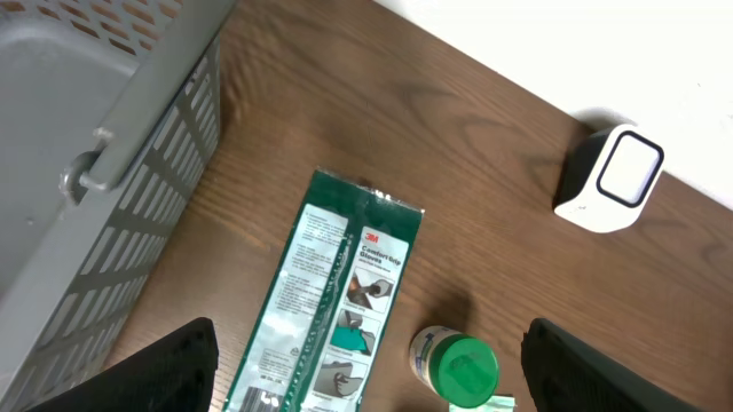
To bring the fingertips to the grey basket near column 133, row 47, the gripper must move 230mm left, 54mm up and 319mm forward.
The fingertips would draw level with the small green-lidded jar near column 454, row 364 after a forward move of 184mm.
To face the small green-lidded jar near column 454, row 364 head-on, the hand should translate 82mm right and 222mm down.
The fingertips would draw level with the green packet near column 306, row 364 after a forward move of 204mm.
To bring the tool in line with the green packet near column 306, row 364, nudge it left.
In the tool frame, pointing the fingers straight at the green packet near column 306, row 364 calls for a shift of 65mm left and 246mm down.
